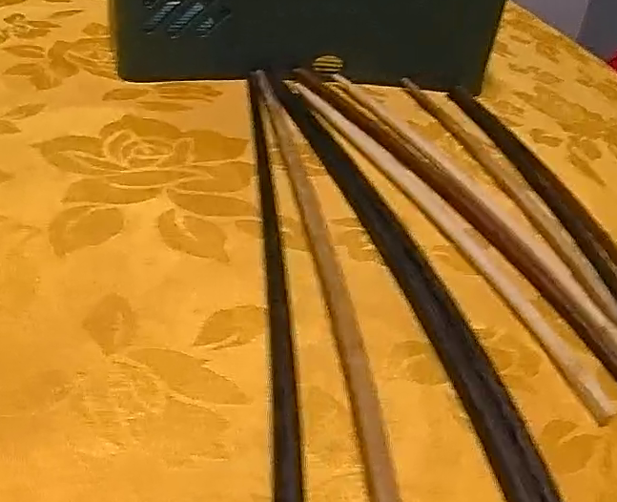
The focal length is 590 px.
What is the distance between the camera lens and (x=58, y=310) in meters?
0.152

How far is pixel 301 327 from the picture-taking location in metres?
0.166

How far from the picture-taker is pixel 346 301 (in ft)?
0.577

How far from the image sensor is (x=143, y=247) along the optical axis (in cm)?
17.9

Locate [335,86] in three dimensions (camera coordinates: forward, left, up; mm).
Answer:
(300, -18, 86)

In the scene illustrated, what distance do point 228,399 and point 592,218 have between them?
20.0cm

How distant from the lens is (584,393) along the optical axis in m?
0.170

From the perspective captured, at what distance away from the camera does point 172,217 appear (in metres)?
0.193

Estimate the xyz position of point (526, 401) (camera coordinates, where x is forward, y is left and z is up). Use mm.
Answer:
(165, -68, -40)

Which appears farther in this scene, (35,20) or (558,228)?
(35,20)

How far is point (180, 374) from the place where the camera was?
145 millimetres

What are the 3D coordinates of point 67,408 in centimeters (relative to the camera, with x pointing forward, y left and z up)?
(12.9, 5.8, -3.8)

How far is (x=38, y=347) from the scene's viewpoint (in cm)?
14.1

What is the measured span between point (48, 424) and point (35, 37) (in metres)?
0.265

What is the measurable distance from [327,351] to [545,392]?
0.235 ft

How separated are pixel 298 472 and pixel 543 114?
30.4cm

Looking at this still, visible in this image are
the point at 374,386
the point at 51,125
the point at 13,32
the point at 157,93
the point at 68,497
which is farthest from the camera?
the point at 13,32

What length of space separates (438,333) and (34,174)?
0.151m

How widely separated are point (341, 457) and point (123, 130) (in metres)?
0.162

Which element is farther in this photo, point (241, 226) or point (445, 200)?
point (445, 200)

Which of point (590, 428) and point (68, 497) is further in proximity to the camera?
point (590, 428)

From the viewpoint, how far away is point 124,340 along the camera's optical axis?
0.490ft

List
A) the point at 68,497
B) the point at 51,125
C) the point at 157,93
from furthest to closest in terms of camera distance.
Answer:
the point at 157,93 > the point at 51,125 > the point at 68,497
